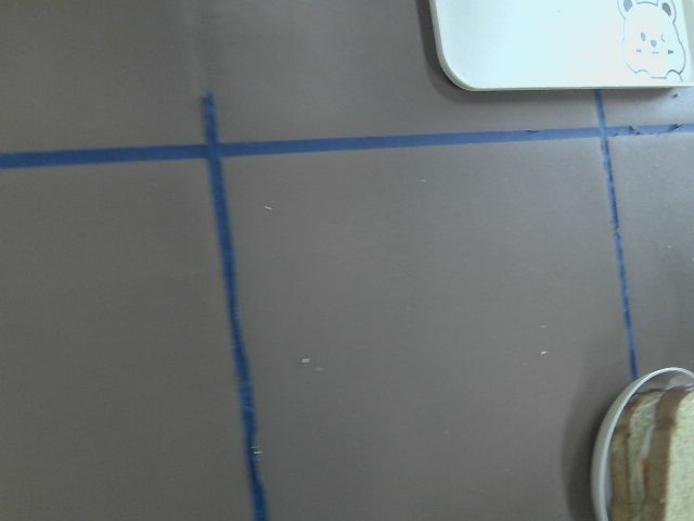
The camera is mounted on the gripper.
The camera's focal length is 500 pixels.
Which is closer to the camera if you compare the surface at x=339, y=204 and the surface at x=170, y=409?
=> the surface at x=170, y=409
Which of the surface at x=586, y=342 and the surface at x=291, y=350 is at the greater distance from the camera?
=> the surface at x=586, y=342
Give me the depth of the surface at x=308, y=198.
=> 14.9 inches
If you stretched a string from the surface at x=339, y=204 straight to the surface at x=586, y=342, how long would it be?
=> 11.7 inches
Along the viewing direction, how far away is the surface at x=253, y=201?
=> 14.2 inches
Estimate how far from the lens the surface at x=309, y=334 is.
=> 14.8 inches
